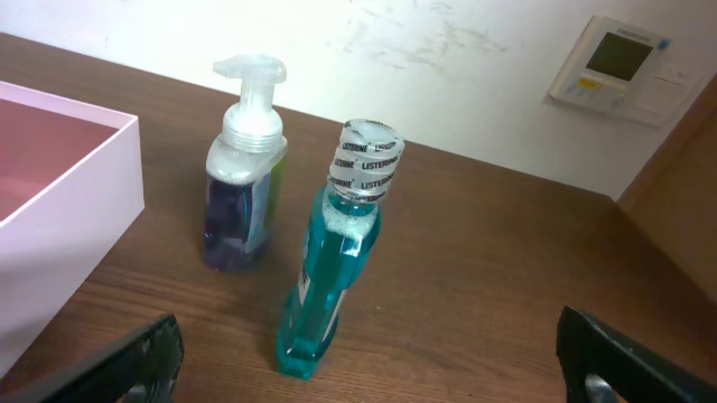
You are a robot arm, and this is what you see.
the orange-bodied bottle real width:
not visible
